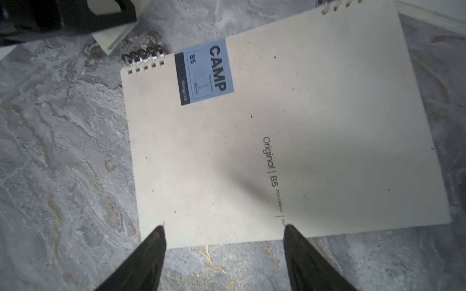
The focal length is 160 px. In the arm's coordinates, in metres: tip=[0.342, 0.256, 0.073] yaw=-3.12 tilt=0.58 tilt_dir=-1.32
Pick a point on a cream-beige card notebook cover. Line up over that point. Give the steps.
Cream-beige card notebook cover: at (277, 120)
Going straight down, the gripper lands at: (236, 206)
Offset right in the picture: about 0.039 m
Offset up in the picture: about 0.076 m
Picture right, in the arm's axes = (cos(yaw), sin(yaw)) = (cos(-3.12), sin(-3.12)) = (-1.000, -0.022)
Picture up, in the arm's axes = (-sin(yaw), cos(yaw)) = (0.022, -1.000)
Move = offset right * picture right + offset up * picture up = 0.039 * (-1.000, -0.022) + 0.076 * (0.022, -1.000) = (-0.037, -0.077) m
New position = tip + move = (0.342, 0.256) + (-0.037, -0.077) = (0.305, 0.179) m
Length of the move = sqrt((-0.037)^2 + (-0.077)^2) = 0.085 m
Lined up already (within 0.02 m)? 0.085 >= 0.02, so no
